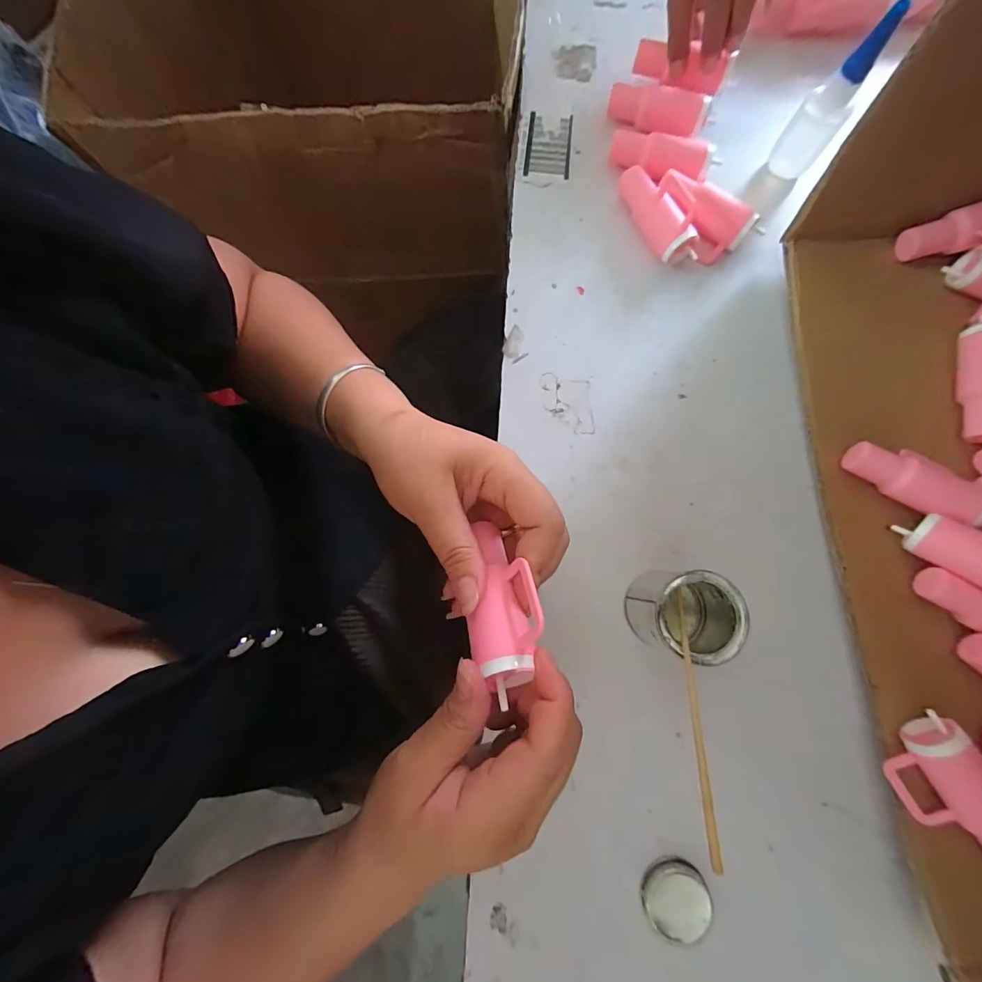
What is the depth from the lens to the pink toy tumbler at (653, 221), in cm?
33.4
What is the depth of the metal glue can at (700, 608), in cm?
26.3
